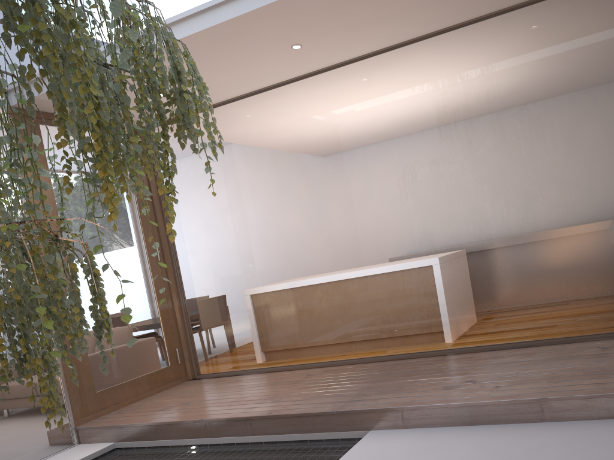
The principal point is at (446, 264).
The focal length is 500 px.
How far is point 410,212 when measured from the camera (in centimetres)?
402

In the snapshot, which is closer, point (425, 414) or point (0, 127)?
point (0, 127)

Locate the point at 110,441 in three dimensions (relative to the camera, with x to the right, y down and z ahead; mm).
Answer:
(-2497, 1326, 3758)

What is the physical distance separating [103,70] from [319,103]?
2853 millimetres

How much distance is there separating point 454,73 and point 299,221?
5.86 feet

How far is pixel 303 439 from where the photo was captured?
10.5ft

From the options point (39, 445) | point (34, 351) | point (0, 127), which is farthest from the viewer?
point (39, 445)

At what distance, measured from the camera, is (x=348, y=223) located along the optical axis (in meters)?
4.20

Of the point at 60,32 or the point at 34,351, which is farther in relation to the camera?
the point at 34,351

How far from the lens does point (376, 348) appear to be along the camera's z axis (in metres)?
4.25

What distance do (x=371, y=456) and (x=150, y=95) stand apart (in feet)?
6.47

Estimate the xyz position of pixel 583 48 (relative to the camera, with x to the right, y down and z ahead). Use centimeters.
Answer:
(90, -149, 348)

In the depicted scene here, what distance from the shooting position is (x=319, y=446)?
120 inches

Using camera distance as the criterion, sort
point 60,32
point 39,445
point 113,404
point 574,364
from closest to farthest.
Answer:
point 60,32
point 574,364
point 39,445
point 113,404

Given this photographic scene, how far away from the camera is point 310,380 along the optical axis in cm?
397

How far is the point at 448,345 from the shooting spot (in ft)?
13.2

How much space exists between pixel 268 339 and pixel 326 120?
79.3 inches

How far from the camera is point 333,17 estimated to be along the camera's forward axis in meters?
3.27

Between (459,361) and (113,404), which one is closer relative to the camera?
(459,361)

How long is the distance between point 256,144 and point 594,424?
11.8 ft

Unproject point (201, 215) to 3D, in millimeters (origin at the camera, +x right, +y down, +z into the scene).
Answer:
(-2304, -448, 4683)

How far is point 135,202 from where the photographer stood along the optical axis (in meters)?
4.61

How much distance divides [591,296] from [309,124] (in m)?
2.70
